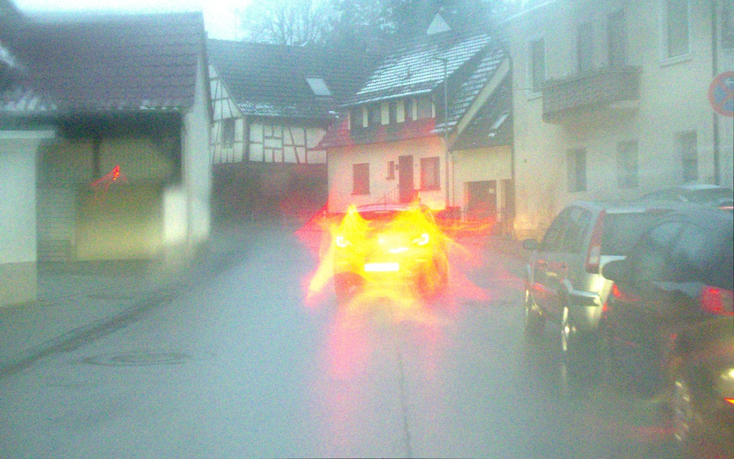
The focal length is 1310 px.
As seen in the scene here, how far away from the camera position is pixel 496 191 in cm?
5167

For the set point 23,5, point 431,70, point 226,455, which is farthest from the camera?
point 431,70

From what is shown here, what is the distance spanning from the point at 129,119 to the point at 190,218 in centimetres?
268

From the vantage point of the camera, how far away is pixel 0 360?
1295 cm

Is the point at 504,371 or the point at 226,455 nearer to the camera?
the point at 226,455

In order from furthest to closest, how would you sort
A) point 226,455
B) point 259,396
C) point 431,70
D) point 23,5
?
point 431,70
point 23,5
point 259,396
point 226,455

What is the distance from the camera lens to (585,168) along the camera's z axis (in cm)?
3721

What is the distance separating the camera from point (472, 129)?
5334 centimetres

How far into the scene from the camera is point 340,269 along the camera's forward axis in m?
19.9

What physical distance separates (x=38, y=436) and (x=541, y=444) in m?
3.28

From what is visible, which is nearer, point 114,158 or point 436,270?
point 436,270

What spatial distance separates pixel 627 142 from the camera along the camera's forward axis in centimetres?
3431

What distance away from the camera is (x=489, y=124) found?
51.9 meters

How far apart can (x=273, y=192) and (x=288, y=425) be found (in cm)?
5346

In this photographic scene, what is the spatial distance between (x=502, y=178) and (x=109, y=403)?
137 ft

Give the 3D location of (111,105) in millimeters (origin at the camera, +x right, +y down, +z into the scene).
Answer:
(-5455, -2566, 28287)

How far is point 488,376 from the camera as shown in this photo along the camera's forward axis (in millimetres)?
11415

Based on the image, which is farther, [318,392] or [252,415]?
[318,392]

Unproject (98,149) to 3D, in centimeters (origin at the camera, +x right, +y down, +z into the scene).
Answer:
(-625, -176, 3074)

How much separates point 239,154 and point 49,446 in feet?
180

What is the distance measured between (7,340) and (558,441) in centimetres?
761

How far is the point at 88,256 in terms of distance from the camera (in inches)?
1278

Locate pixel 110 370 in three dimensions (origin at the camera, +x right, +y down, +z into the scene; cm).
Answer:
(-235, 134, 1210)
